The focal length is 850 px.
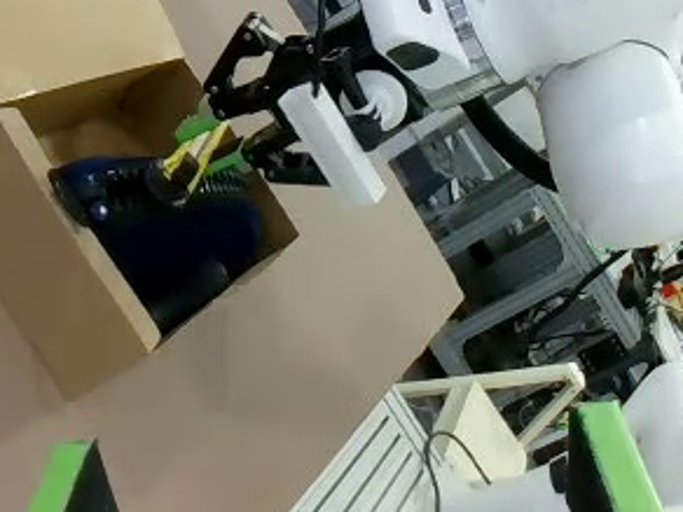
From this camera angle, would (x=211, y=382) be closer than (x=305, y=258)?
Yes

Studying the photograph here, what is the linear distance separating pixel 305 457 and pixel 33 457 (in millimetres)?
278

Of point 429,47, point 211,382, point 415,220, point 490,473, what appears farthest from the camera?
point 490,473

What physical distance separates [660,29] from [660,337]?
221.3 cm

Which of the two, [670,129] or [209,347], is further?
[209,347]

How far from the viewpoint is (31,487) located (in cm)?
48.5

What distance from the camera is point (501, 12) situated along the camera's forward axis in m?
0.478

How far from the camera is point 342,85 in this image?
1.529ft

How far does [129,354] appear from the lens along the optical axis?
0.518 metres

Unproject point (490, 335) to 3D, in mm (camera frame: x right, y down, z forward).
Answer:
(508, 275, 2872)

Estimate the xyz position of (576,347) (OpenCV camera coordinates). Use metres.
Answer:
(0.758, 0.300, 2.668)

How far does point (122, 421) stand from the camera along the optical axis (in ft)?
1.880

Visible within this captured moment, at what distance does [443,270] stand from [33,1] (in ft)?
2.393

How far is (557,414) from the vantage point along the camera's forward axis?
5.208 ft

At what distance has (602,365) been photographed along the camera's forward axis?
8.798 ft

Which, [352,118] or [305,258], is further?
[305,258]

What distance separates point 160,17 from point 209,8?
29.4cm

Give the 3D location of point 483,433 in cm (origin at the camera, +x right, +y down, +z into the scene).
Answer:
(25.2, 31.9, 148.3)

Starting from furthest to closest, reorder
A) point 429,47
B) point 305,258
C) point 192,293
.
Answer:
point 305,258 > point 192,293 > point 429,47

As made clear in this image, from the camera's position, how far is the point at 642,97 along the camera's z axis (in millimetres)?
491

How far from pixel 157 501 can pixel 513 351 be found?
94.36 inches

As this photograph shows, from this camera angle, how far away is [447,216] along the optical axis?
3.028 metres

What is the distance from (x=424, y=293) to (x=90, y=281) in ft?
2.032
